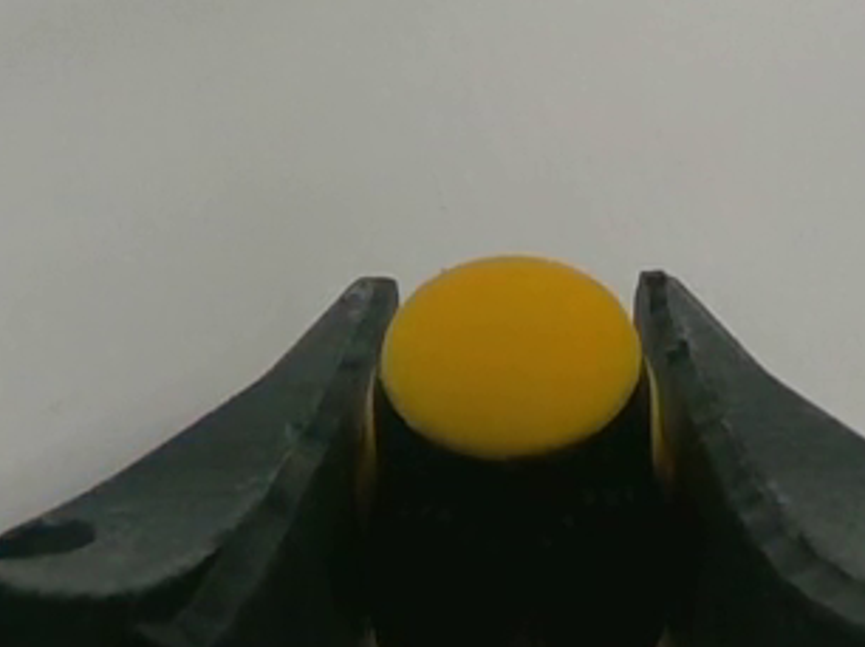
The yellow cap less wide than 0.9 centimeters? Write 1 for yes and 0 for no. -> 0
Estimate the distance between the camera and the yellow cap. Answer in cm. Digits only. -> 10.5
